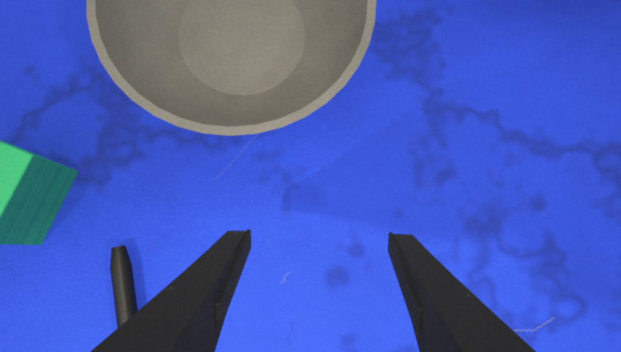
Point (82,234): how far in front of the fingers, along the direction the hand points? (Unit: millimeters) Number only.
20
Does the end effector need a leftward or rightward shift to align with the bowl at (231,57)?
left
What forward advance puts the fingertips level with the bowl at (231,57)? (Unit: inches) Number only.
1.9
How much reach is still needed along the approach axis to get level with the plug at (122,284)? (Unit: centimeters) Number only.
0.8
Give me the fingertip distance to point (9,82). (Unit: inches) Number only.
5.4
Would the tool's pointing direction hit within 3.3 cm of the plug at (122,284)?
no
